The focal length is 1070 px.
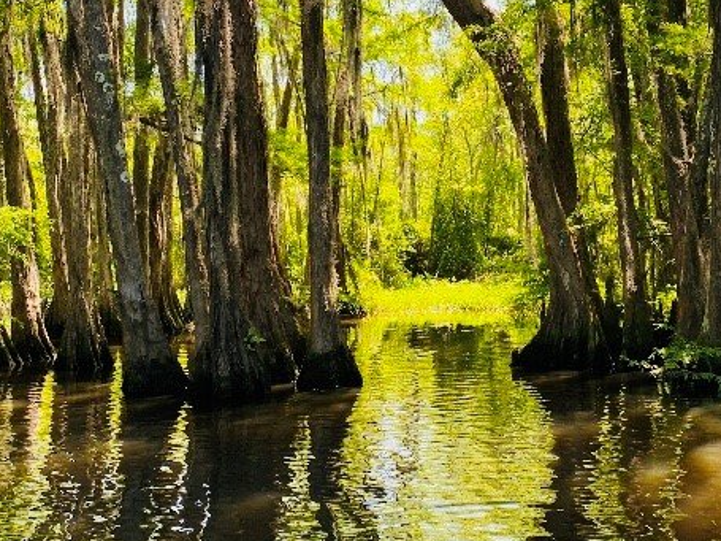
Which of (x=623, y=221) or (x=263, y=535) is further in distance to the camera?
(x=623, y=221)

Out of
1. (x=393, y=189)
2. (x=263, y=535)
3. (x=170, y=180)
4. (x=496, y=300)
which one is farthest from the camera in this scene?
(x=393, y=189)

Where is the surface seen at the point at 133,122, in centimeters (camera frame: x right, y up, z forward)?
(-411, 270, 1982)

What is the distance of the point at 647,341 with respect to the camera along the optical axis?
51.9ft

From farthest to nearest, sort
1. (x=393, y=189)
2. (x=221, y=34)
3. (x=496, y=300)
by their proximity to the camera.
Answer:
(x=393, y=189) > (x=496, y=300) > (x=221, y=34)

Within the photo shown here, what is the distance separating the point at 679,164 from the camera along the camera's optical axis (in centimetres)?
1436

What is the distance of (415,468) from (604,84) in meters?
9.46

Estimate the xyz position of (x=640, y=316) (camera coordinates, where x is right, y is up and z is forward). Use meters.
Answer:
(4.21, -0.70, 15.85)

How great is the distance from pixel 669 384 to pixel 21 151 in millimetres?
11345

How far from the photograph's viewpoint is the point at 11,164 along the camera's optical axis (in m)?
18.1

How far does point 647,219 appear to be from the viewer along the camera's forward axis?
17.4 metres

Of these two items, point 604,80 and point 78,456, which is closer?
point 78,456

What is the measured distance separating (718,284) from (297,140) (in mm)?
11221

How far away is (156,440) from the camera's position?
36.0ft

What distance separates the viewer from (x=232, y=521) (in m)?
7.35

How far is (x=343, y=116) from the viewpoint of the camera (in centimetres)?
2032

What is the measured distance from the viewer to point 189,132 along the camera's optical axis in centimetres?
1642

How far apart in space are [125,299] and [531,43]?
23.5 ft

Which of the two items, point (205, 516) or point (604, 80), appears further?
point (604, 80)

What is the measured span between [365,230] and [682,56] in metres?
18.1

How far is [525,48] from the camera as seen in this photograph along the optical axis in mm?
16255

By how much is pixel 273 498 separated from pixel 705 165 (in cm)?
814

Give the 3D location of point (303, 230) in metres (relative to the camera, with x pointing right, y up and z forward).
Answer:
(-1.51, 1.07, 28.82)
